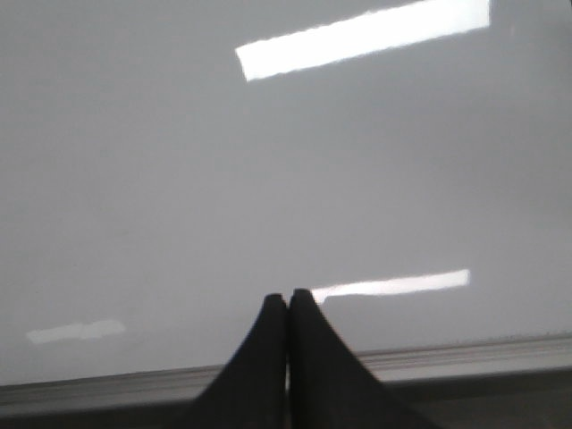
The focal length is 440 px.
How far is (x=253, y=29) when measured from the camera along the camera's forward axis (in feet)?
0.970

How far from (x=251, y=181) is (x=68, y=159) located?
0.132 metres

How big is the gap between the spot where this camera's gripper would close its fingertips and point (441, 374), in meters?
0.161

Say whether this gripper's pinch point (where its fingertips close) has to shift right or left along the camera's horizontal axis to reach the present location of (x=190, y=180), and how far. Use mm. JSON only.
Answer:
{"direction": "left", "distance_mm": 66}

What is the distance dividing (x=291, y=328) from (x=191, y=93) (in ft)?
0.784

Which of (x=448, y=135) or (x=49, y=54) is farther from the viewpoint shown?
(x=49, y=54)

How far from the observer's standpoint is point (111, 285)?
0.944 feet

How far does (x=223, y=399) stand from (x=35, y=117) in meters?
0.314

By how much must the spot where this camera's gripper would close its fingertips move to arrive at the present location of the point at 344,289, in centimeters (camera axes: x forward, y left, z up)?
(14.7, -3.2, -1.9)

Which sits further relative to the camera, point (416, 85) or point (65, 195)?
point (65, 195)

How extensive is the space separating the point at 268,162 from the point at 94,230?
0.126 m

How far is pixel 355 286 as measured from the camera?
0.264 meters

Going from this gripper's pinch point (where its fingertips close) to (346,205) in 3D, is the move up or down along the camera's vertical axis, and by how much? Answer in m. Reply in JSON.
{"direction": "up", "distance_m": 0.032}

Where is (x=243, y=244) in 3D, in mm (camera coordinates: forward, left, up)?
(278, 29, -25)

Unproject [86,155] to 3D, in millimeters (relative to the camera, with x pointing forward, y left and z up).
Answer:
(304, 140, 35)

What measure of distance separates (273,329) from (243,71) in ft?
0.769

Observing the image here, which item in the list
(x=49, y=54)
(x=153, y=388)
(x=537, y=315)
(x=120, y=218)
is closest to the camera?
(x=537, y=315)

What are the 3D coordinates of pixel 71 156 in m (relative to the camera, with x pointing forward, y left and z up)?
(0.306, 0.151, 0.033)

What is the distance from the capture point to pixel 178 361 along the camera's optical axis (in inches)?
10.78

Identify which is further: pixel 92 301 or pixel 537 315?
pixel 92 301

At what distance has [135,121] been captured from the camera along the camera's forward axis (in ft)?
0.990

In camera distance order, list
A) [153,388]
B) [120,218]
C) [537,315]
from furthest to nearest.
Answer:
[120,218], [153,388], [537,315]

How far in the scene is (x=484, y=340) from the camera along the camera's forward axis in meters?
0.249

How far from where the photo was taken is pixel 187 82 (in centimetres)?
29.9

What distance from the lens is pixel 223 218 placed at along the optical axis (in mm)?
282

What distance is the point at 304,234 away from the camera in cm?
27.3

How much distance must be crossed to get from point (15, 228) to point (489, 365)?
0.314m
